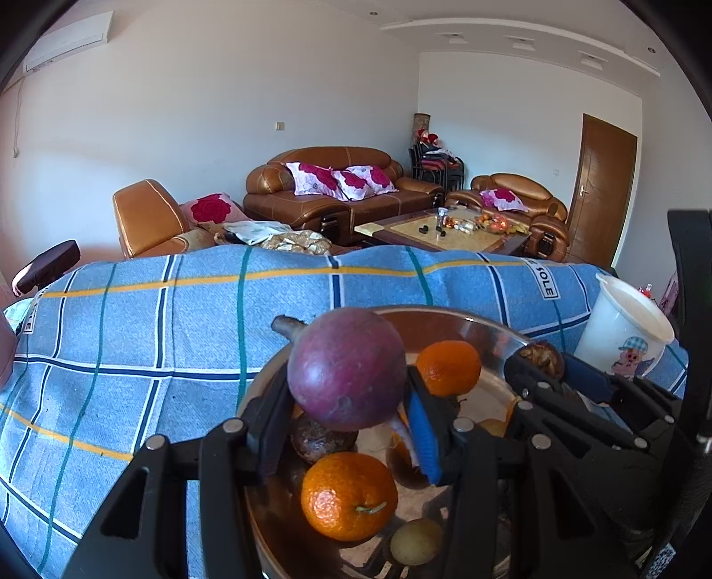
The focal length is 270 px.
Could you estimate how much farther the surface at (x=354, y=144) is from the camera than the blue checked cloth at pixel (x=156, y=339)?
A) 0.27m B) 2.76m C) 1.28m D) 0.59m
B
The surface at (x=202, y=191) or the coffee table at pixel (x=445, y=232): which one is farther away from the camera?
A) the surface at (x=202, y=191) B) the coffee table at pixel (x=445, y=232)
A
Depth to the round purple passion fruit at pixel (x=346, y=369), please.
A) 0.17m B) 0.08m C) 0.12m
B
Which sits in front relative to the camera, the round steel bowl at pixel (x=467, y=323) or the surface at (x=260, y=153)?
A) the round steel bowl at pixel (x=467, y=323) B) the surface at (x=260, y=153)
A
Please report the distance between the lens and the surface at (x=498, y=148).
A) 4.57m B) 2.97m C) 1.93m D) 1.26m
B
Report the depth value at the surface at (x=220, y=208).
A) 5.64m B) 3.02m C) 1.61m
C
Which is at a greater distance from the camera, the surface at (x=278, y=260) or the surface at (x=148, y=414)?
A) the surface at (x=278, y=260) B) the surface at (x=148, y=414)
A
